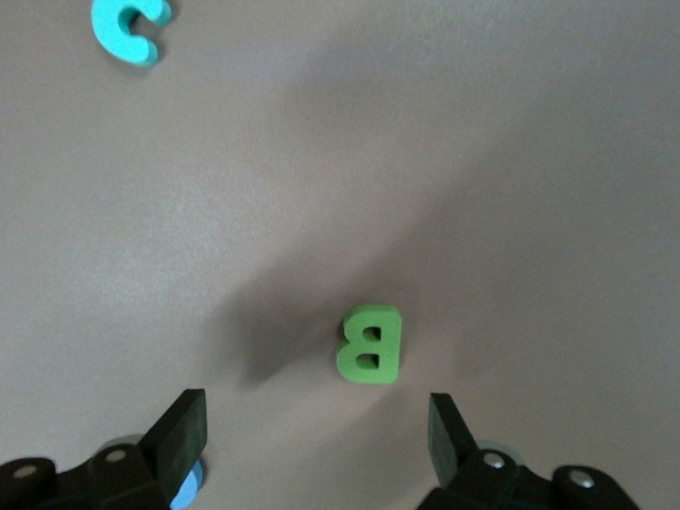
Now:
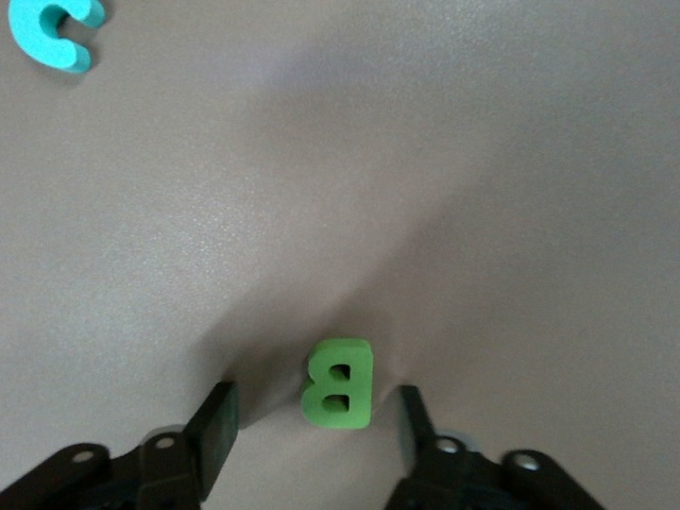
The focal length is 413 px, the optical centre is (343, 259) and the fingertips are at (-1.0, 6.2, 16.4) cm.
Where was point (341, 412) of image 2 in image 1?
[372, 369]
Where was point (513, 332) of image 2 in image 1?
[528, 301]
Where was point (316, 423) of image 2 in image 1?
[349, 378]
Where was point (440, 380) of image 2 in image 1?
[461, 343]
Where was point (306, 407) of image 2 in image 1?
[341, 363]
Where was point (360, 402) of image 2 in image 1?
[389, 360]
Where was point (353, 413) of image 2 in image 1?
[382, 370]
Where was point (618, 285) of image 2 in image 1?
[623, 261]
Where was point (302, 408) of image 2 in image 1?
[337, 365]
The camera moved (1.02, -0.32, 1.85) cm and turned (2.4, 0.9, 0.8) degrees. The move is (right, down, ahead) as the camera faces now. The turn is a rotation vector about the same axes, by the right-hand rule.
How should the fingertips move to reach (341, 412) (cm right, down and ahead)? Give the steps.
In image 1: (372, 369)
Lens distortion: small
With the camera's turn undone = (372, 369) rotated by (-2.4, -0.9, -0.8) degrees = (367, 387)
Parallax in x = 367 - 341 = 26 px
Pixels from centre = 367 - 343 = 24 px
Depth = (focal length · move right - pixels from centre · move ahead) / parallax = (413 · 1.02 - 24 · 1.85) / 26 = (421.26 - 44.4) / 26 = 376.86 / 26 = 14.5 cm
Right of the camera = (x - centre x) · depth / focal length = (341 - 343) · 14.5 / 413 = -0.1 cm
Down from the camera = (y - centre y) · depth / focal length = (412 - 259) · 14.5 / 413 = 5.4 cm
Offset = (right, down, depth) - fingertips = (-0.1, 5.4, 14.5) - (-1.0, 6.2, 16.4) = (0.9, -0.8, -1.9) cm
Would closing now pinch that exact spot? yes
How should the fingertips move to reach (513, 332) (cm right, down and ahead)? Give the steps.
In image 1: (528, 301)
Lens distortion: small
With the camera's turn undone = (528, 301) rotated by (-2.4, -0.9, -0.8) degrees = (522, 316)
Parallax in y = 316 - 332 = -16 px
Pixels from centre = 316 - 259 = 57 px
Depth = (focal length · move down - pixels from centre · move ahead) / parallax = (413 · (-0.32) - 57 · 1.85) / (-16) = (-132.16 - 105.45) / (-16) = -237.61 / (-16) = 14.9 cm
Right of the camera = (x - centre x) · depth / focal length = (513 - 343) · 14.9 / 413 = 6.1 cm
Down from the camera = (y - centre y) · depth / focal length = (332 - 259) · 14.9 / 413 = 2.6 cm
Offset = (right, down, depth) - fingertips = (6.1, 2.6, 14.9) - (-1.0, 6.2, 16.4) = (7.1, -3.6, -1.5) cm
Would closing now pinch that exact spot? no
